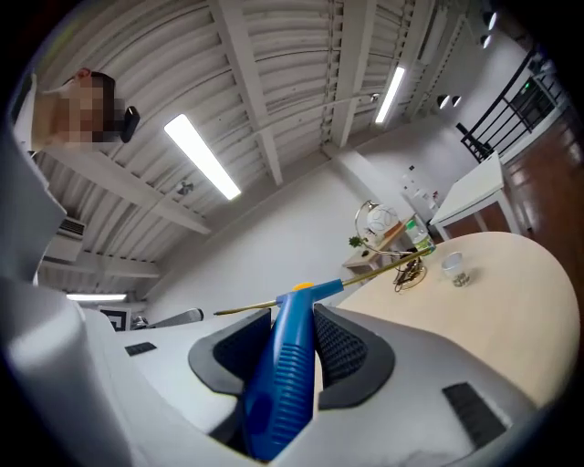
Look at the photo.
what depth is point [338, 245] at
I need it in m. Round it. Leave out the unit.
2.47
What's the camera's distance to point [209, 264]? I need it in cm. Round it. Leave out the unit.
238
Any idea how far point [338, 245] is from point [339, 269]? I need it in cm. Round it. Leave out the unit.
43
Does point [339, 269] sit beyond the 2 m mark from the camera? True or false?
True.
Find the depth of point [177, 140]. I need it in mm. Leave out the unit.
783
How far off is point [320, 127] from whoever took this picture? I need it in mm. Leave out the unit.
2412
